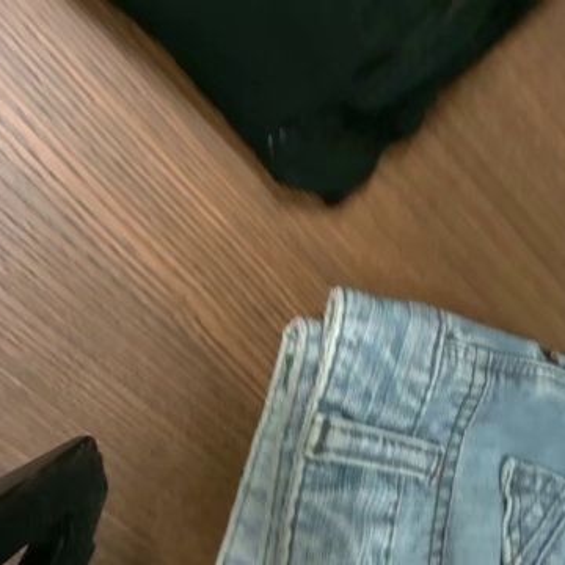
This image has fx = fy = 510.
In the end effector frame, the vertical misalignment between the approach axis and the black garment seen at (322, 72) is 61 mm up.
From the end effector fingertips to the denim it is 87 mm.
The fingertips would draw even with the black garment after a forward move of 109 mm.
